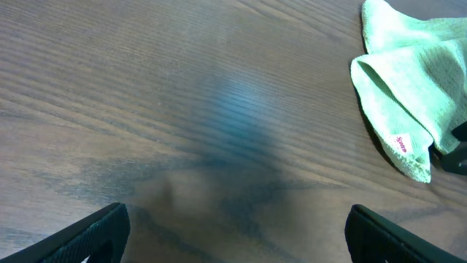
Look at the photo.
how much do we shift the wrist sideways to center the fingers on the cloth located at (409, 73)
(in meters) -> right 0.210m
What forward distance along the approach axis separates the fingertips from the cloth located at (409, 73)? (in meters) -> 0.215m
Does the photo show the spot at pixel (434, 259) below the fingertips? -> yes
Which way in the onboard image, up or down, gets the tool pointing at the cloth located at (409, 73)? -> up
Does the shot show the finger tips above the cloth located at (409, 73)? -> no
